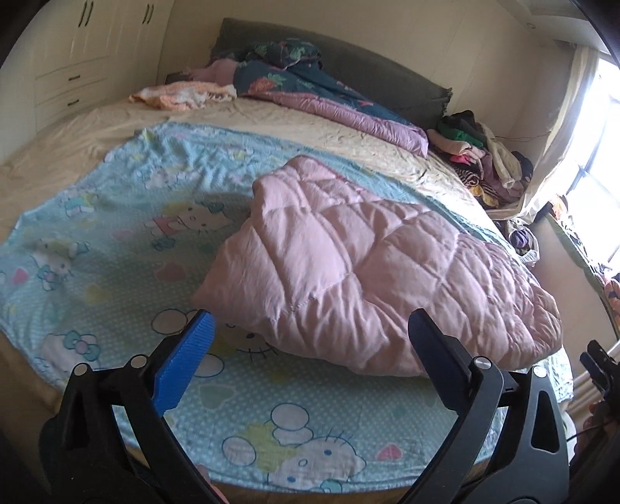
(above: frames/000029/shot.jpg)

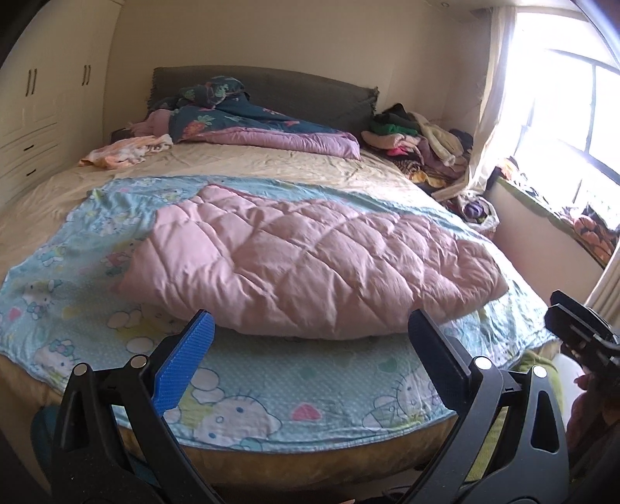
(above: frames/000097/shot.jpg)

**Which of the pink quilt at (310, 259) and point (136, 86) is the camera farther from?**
Looks like point (136, 86).

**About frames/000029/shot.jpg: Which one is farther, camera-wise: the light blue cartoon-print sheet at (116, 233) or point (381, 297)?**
The light blue cartoon-print sheet at (116, 233), by depth.

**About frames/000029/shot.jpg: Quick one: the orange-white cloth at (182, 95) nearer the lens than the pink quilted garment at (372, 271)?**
Nope

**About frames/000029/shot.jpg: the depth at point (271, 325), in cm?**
It's 14.4 centimetres away.

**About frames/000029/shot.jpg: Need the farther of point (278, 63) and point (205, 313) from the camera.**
The farther one is point (278, 63).

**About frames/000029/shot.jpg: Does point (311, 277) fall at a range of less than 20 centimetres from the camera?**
Yep

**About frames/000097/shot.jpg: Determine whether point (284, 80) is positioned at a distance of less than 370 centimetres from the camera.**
Yep

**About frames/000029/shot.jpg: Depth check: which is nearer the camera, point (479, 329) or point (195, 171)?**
The nearer one is point (479, 329).

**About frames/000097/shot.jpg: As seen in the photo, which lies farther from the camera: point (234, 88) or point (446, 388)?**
Point (234, 88) is the farther one.

